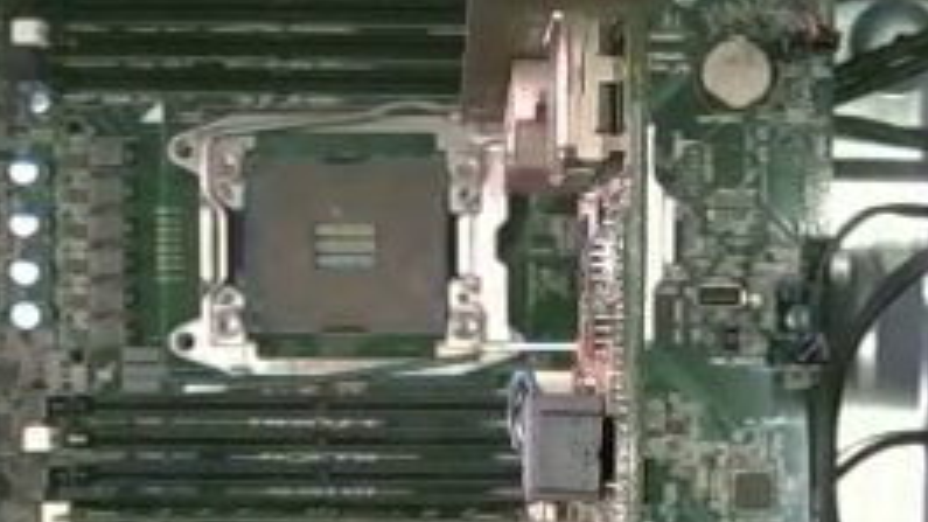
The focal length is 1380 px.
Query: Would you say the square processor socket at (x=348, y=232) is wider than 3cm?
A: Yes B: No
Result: A
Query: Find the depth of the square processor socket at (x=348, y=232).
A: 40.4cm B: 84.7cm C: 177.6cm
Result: A
